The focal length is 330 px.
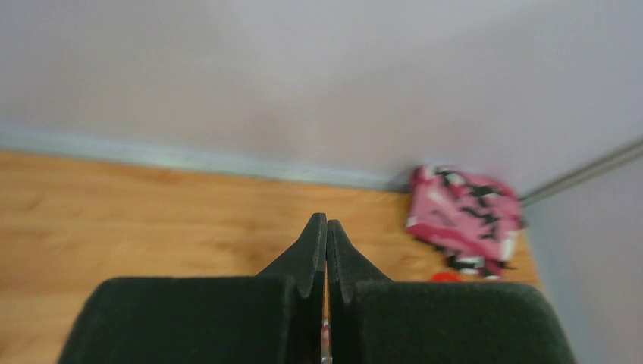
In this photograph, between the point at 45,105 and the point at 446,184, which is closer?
the point at 45,105

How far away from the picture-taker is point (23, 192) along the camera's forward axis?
481mm

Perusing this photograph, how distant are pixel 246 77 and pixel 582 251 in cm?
82.9

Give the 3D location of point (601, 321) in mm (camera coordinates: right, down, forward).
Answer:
(600, 297, 707)

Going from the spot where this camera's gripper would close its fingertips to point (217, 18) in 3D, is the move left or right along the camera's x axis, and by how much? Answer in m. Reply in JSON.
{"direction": "left", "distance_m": 0.123}

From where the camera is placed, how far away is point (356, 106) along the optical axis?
0.512m

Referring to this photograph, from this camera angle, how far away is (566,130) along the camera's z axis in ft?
1.971

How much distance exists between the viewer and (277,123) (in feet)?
1.758

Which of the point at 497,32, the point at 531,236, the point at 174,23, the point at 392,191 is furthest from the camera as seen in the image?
the point at 531,236

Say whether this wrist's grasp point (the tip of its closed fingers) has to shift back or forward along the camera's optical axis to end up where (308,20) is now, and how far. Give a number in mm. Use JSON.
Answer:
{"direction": "forward", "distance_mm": 225}

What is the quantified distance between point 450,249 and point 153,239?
0.562m

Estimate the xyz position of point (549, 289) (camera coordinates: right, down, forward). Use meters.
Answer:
(0.561, 0.263, 0.818)

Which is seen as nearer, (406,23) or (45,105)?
(406,23)

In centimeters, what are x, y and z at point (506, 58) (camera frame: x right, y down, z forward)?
(24.4, -17.3, 44.3)

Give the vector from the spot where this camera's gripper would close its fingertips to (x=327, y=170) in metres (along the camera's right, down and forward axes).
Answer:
(0.000, -0.050, 0.533)

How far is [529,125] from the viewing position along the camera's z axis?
22.88 inches

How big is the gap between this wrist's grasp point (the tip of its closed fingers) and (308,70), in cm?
34.0

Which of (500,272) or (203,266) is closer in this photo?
(203,266)

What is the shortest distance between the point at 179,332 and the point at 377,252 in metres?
0.649

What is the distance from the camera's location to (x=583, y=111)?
55.5 cm

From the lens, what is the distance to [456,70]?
1.500 feet

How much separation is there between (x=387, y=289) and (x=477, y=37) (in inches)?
18.22

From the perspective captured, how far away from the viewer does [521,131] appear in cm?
59.9

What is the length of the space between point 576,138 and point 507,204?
0.191 meters

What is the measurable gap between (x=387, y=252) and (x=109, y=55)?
0.558 metres

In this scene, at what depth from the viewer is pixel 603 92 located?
1.692ft

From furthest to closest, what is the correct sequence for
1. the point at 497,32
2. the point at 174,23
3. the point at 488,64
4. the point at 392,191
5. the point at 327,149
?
the point at 392,191, the point at 327,149, the point at 488,64, the point at 497,32, the point at 174,23
